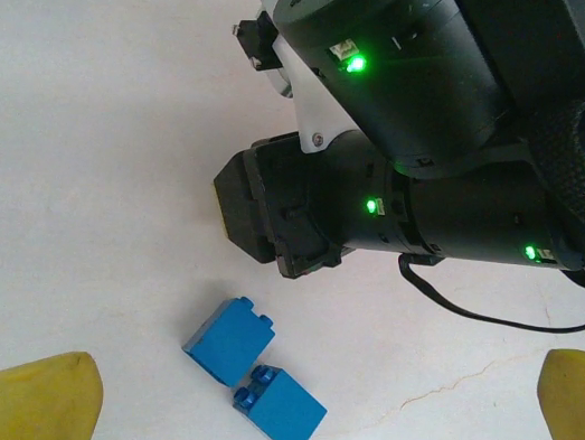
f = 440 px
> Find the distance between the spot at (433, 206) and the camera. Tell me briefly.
About 0.15 m from the camera.
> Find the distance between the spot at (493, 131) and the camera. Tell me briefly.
About 0.11 m from the camera.
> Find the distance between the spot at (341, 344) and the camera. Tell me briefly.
About 0.30 m from the camera.
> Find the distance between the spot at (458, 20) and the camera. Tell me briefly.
About 0.09 m from the camera.
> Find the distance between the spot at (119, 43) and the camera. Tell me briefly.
About 0.29 m from the camera.
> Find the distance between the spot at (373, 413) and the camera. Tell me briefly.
About 0.30 m from the camera.
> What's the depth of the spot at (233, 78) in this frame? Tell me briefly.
Roughly 0.32 m from the viewpoint.
